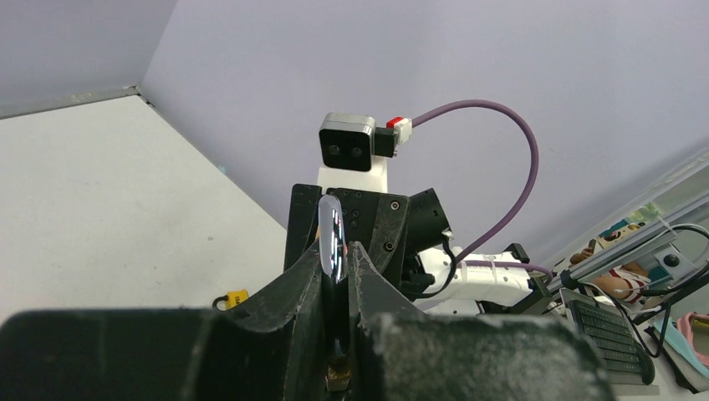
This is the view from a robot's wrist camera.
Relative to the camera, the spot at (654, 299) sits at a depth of 59.1 centimeters.
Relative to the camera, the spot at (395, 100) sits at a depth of 77.1 centimeters.
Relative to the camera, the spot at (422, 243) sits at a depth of 35.1 centimeters.
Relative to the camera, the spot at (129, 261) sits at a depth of 59.9 centimeters.
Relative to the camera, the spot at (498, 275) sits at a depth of 47.0 centimeters.
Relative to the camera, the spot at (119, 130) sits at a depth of 76.0 centimeters.
